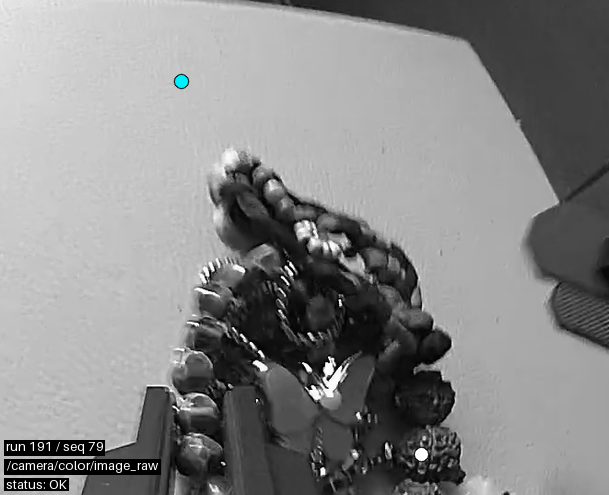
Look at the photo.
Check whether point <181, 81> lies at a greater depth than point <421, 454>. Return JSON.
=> {"result": true}
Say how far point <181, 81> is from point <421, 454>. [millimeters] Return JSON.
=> {"result_mm": 144}
